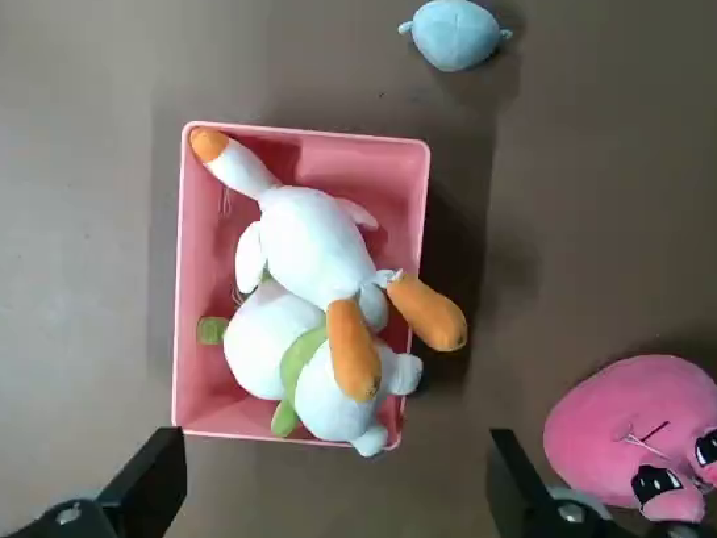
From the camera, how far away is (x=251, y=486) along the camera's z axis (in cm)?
66.0

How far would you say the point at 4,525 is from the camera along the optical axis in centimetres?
67.5

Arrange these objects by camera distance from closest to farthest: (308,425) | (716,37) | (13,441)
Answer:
(308,425), (716,37), (13,441)

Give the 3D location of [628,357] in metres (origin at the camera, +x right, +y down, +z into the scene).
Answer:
(0.332, 0.108, 0.620)

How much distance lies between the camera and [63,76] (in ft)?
1.904

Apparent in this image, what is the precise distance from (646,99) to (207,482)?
2.325 ft

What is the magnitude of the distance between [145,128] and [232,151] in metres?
0.149

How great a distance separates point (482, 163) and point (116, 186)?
430 mm

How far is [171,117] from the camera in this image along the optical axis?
23.06 inches

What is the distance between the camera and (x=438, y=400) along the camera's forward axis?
0.635m

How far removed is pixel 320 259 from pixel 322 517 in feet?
1.240

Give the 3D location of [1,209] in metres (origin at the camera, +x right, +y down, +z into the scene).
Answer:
(-0.424, -0.071, 0.607)

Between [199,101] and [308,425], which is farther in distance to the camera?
[199,101]

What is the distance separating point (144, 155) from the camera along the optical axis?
59.4 cm

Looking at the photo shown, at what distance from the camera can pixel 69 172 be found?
1.964 ft

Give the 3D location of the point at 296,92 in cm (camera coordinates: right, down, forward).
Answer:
(-7.1, -20.2, 57.8)

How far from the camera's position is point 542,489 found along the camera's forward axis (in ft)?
0.357

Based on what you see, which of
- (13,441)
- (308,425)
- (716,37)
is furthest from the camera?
(13,441)

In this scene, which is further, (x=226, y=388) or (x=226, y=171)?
(x=226, y=388)

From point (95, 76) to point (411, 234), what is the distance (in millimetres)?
404

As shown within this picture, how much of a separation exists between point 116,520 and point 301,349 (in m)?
0.389

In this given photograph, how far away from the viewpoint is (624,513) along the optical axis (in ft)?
2.135

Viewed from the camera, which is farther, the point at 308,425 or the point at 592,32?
the point at 592,32
